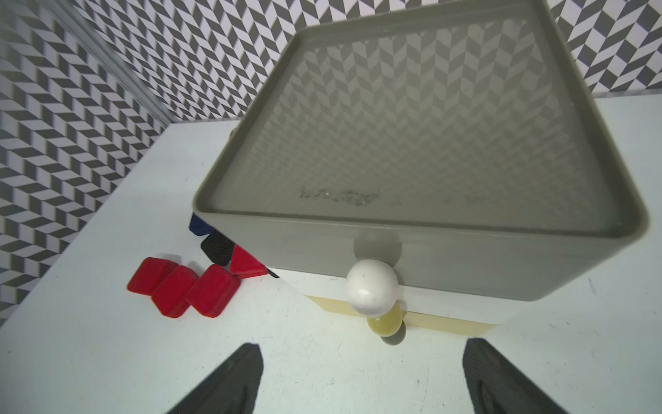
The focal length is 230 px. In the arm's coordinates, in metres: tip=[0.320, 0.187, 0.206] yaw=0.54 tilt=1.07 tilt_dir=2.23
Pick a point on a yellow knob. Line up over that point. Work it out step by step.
Yellow knob: at (385, 323)
Spot straight below the gripper: (390, 371)
Gap right in the picture ≈ 0.005 m (as if seen from straight overhead; perspective puts the point's pixel left of the landing spot)
Gap up in the picture ≈ 0.025 m
Picture right, in the arm's axes = (cos(yaw), sin(yaw)) = (cos(0.54), sin(0.54)) = (0.858, 0.514)
Picture up, in the arm's axes = (-sin(yaw), cos(yaw)) = (-0.514, 0.858)
Move = gap right × picture right + gap up × picture up = 0.005 × (0.858, 0.514) + 0.025 × (-0.514, 0.858) = (-0.009, 0.024) m
Goal = tip + move = (0.320, 0.187) + (-0.009, 0.024) = (0.311, 0.211) m
Distance to move = √((-0.009)² + 0.024²) = 0.026 m
Already lined up (within 0.02 m)? 0.026 ≥ 0.02, so no
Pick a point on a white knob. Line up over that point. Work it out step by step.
White knob: at (373, 287)
Spot straight below the gripper: (390, 371)
Gap right in the picture ≈ 0.005 m (as if seen from straight overhead; perspective puts the point's pixel left of the landing spot)
Gap up in the picture ≈ 0.026 m
Picture right, in the arm's axes = (cos(yaw), sin(yaw)) = (cos(0.54), sin(0.54)) = (0.858, 0.514)
Picture up, in the arm's axes = (-sin(yaw), cos(yaw)) = (-0.514, 0.858)
Move = gap right × picture right + gap up × picture up = 0.005 × (0.858, 0.514) + 0.026 × (-0.514, 0.858) = (-0.009, 0.025) m
Goal = tip + move = (0.320, 0.187) + (-0.009, 0.025) = (0.311, 0.212) m
Distance to move = √((-0.009)² + 0.025²) = 0.027 m
Already lined up (within 0.02 m)? 0.027 ≥ 0.02, so no
